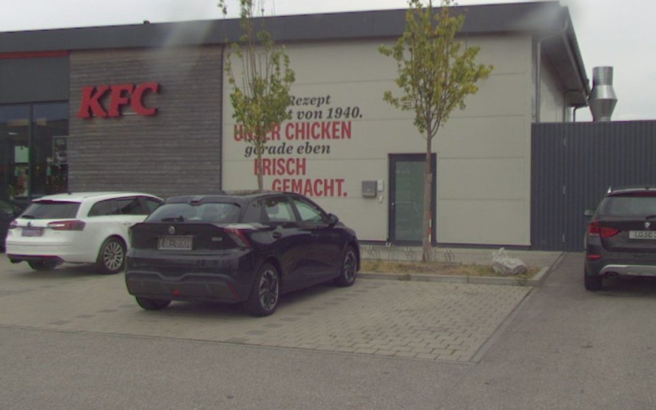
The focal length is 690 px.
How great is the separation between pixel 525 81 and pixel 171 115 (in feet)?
33.0

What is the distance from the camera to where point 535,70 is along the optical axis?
16.4 metres

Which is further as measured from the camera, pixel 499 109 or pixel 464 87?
pixel 499 109

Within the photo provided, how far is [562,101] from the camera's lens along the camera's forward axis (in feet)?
84.2

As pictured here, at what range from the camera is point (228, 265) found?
7.84 meters

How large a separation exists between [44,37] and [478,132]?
543 inches

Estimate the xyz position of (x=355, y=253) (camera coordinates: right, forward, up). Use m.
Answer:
(0.45, 11.00, -0.75)

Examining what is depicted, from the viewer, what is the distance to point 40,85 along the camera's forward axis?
22186 mm

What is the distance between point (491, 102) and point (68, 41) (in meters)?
13.0

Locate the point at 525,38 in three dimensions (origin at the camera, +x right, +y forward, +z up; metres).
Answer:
(4.76, 16.38, 3.91)

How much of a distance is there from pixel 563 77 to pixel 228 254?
21002 millimetres

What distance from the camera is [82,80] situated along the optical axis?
21523 millimetres

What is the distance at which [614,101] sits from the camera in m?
24.4

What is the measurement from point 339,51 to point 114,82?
7.26 m

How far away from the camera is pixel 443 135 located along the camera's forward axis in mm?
17114

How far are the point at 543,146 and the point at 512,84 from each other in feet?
5.43

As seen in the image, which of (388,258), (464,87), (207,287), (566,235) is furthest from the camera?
(566,235)

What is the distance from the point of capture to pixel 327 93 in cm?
1843

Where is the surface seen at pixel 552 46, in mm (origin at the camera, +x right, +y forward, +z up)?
(5976, 17985, 4097)

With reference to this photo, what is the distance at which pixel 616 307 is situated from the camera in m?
8.75

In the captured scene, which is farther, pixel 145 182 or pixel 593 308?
pixel 145 182

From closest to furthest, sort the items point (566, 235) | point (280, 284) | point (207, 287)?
point (207, 287) → point (280, 284) → point (566, 235)

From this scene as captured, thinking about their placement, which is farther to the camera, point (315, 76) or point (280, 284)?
point (315, 76)
